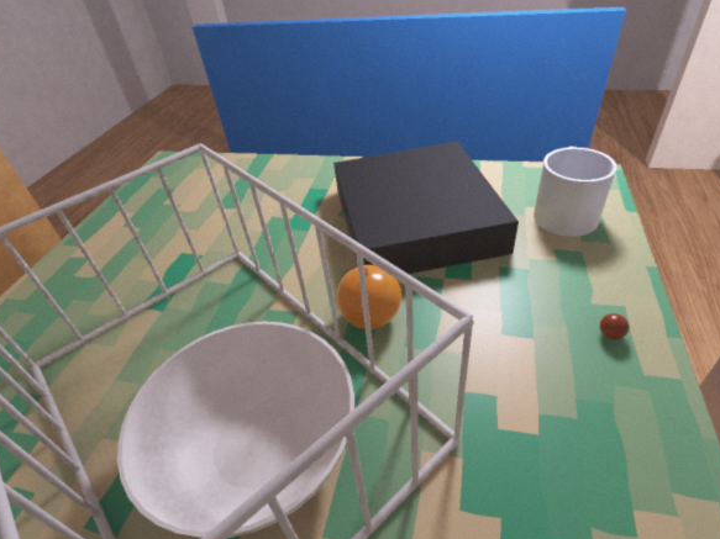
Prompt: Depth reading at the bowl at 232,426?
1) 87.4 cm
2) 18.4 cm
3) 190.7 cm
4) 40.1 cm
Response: 4

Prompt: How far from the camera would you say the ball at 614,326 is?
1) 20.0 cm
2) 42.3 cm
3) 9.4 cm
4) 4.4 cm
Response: 2

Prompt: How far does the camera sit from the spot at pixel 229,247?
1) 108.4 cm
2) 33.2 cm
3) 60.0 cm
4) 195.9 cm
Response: 3

